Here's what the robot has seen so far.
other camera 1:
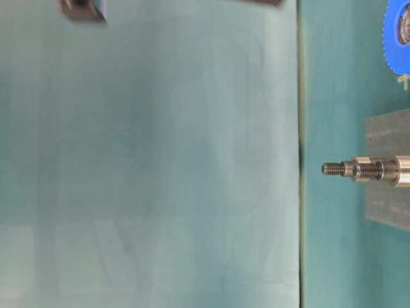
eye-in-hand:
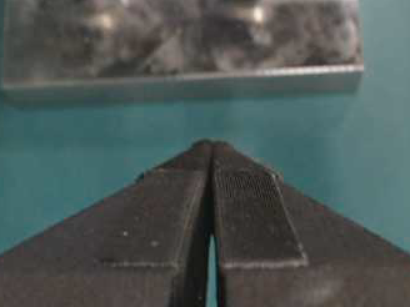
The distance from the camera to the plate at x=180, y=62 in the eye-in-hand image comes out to 319 millimetres.
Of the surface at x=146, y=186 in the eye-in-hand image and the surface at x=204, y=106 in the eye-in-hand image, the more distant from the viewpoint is the surface at x=204, y=106 in the eye-in-hand image.
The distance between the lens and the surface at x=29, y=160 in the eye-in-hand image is 336 millimetres.
